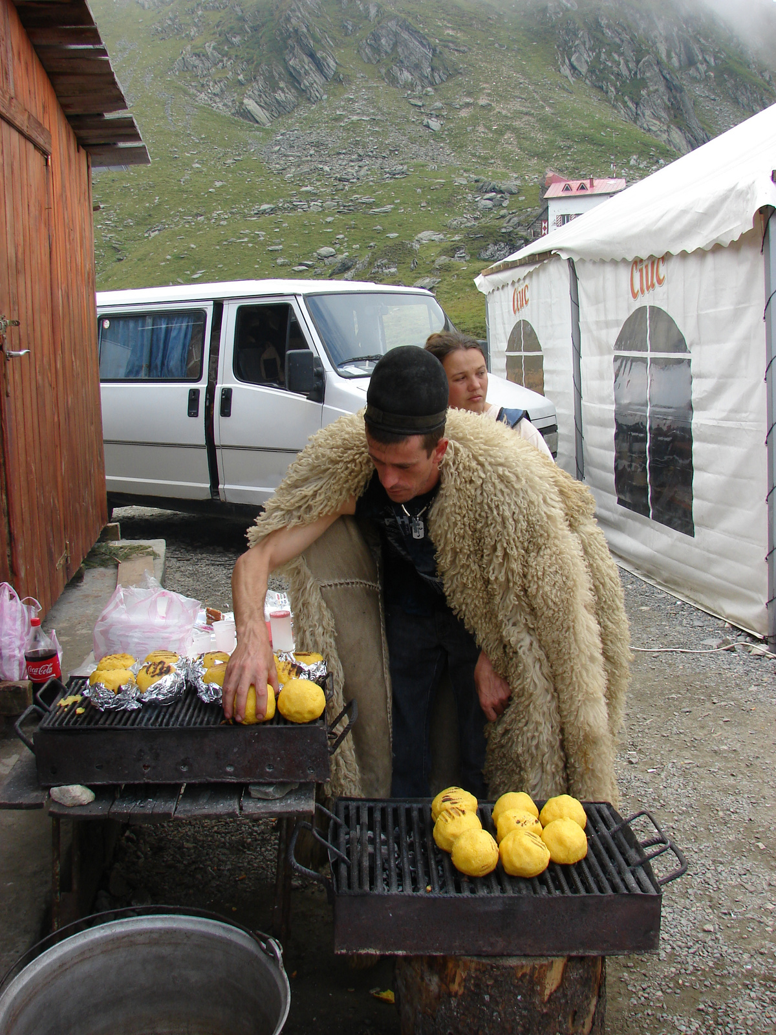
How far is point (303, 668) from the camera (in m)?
2.250
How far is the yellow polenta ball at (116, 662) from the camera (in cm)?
230.3
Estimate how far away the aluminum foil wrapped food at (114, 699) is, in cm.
206.6
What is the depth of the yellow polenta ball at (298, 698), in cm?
201.2
